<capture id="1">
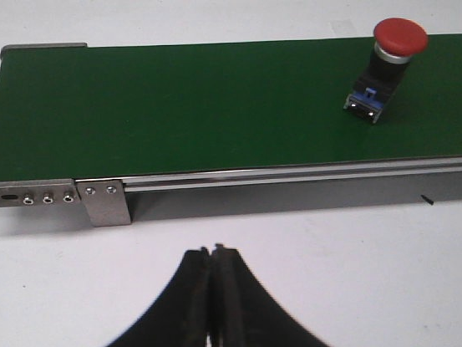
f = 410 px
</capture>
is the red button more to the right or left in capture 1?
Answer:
right
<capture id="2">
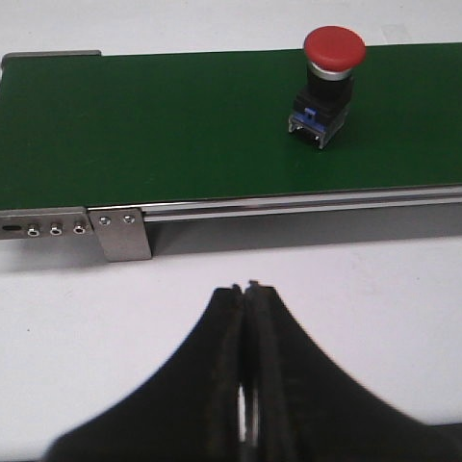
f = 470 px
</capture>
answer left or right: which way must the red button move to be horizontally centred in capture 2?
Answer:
left
